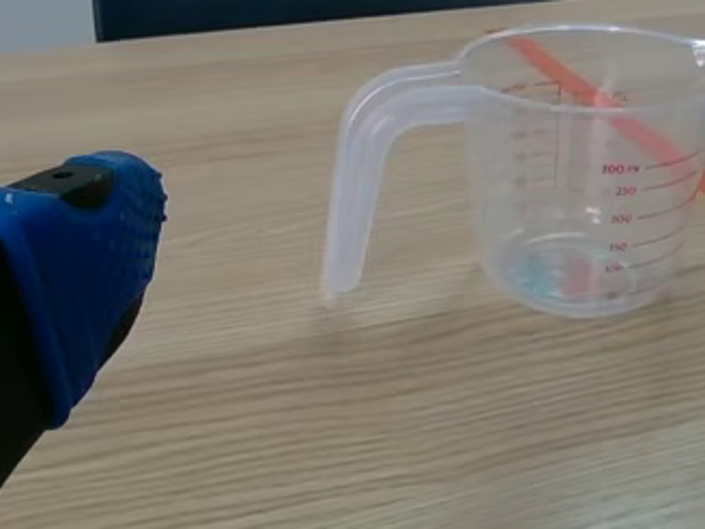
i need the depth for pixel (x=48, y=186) ~3.8 inches
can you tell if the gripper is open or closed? not for sure, since only one blue-tipped finger is in view at the left edge.
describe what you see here a clear plastic measuring cup with red markings sits on a light wood-grain surface, with its handle pointing left. there's an orange-red strip visible through and behind it. a blue and black gripper finger pokes in from the left, and something dark is at the top edge.
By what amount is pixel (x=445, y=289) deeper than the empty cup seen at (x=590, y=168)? ~2.5 inches
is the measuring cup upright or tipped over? it's standing upright.
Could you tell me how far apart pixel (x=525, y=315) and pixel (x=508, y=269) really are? ~0.7 inches
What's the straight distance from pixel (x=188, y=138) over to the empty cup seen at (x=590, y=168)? ~10.2 inches
